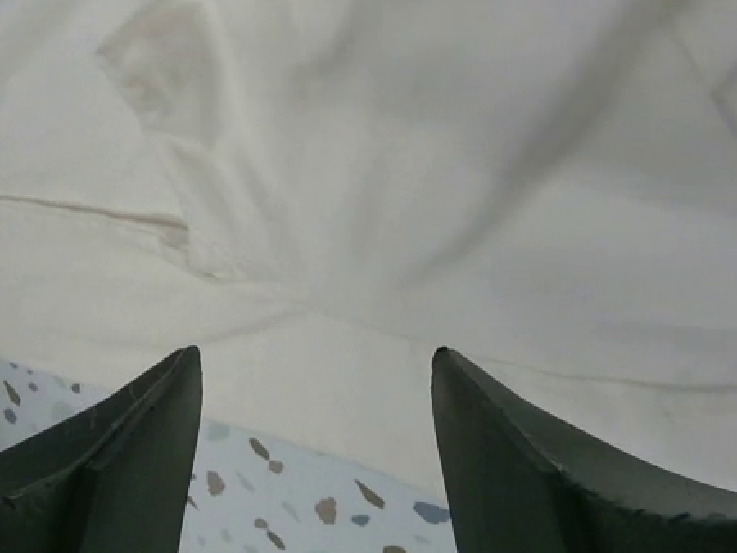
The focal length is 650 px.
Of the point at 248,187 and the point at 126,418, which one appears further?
the point at 248,187

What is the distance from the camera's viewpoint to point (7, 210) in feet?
1.06

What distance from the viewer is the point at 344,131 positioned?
22.4 cm

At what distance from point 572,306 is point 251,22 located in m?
0.15

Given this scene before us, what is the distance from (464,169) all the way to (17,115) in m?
0.21

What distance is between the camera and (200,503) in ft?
1.22

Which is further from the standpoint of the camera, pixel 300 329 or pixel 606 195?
pixel 300 329

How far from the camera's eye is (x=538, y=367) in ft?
0.77

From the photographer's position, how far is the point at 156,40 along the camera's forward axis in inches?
9.41

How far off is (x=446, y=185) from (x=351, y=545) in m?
0.20

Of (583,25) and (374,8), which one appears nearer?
(583,25)

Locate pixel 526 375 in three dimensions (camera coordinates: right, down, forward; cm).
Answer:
(5.7, 3.6, 23.9)

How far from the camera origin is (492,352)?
240 millimetres

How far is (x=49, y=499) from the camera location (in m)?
0.06

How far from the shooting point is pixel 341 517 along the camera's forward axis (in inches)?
12.66

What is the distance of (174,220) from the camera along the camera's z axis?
276 mm

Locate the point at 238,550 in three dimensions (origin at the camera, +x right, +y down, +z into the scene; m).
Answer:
(-0.078, 0.163, 0.376)

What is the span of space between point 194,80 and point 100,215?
0.09 meters

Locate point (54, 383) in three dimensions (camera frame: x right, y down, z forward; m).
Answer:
(-0.192, 0.066, 0.379)

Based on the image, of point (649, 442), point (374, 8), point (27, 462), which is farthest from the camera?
point (649, 442)

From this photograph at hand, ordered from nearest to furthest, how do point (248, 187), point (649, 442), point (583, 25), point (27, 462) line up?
point (27, 462)
point (583, 25)
point (649, 442)
point (248, 187)

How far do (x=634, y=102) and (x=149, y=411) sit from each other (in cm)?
15.5

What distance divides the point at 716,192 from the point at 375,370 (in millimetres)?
139
